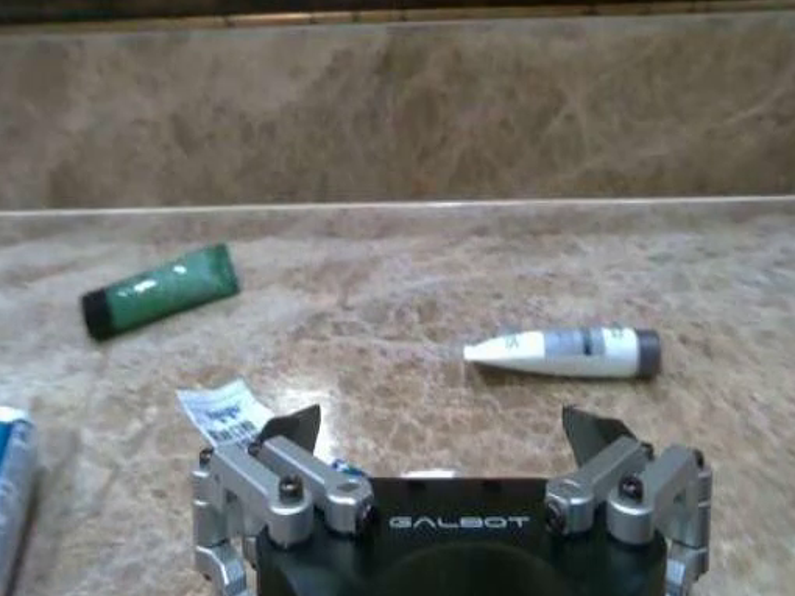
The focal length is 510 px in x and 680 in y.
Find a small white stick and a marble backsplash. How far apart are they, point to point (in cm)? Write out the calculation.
Small white stick: at (565, 351), depth ≈ 30.0 cm
Marble backsplash: at (413, 106), depth ≈ 44.0 cm
Difference across the image ≈ 16.6 cm
Depth difference = 44.0 - 30.0 = 14.0 cm
Total distance = sqrt(difference across the image^2 + depth difference^2) = sqrt(16.6^2 + 14.0^2) = 21.7 cm
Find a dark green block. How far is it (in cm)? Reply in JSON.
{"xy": [164, 289], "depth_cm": 35.9}
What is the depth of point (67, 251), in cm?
43.2
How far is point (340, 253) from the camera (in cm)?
41.6
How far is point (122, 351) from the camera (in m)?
0.339
